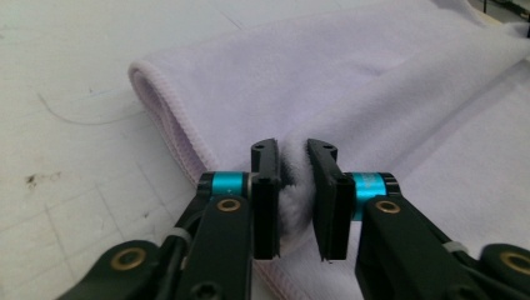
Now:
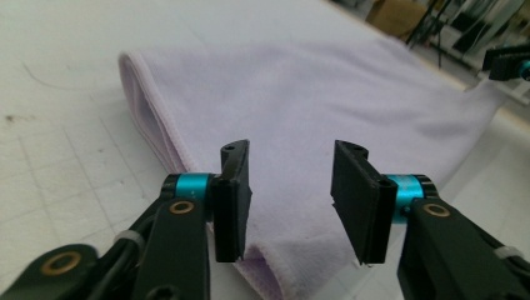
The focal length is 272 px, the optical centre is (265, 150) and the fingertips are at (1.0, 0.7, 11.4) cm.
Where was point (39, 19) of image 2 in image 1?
[49, 24]
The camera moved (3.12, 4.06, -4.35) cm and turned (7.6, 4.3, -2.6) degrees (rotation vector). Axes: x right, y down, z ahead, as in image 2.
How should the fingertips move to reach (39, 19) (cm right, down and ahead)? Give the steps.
Match in image 1: (49, 24)
Lens distortion: small
Without the rotation = (49, 24) rotated by (-7.6, -4.3, 2.6) degrees = (32, 49)
Disparity in y = 49 - 19 = 30 px
Pixels from centre = 49 - 150 = -101 px
Depth = (focal length · move down - pixels from centre · move ahead) / disparity = (272 · 4.06 - (-101) · (-4.35)) / 30 = (1104.32 - 439.35) / 30 = 664.97 / 30 = 22.2 cm
Right of the camera ≈ -18.6 cm
Down from the camera ≈ -10.8 cm
From the fingertips = (right, down, depth) - fingertips = (-18.6, -10.8, 22.2) - (1.0, 0.7, 11.4) = (-19.6, -11.5, 10.8) cm
Is that point where the fingertips would close? no
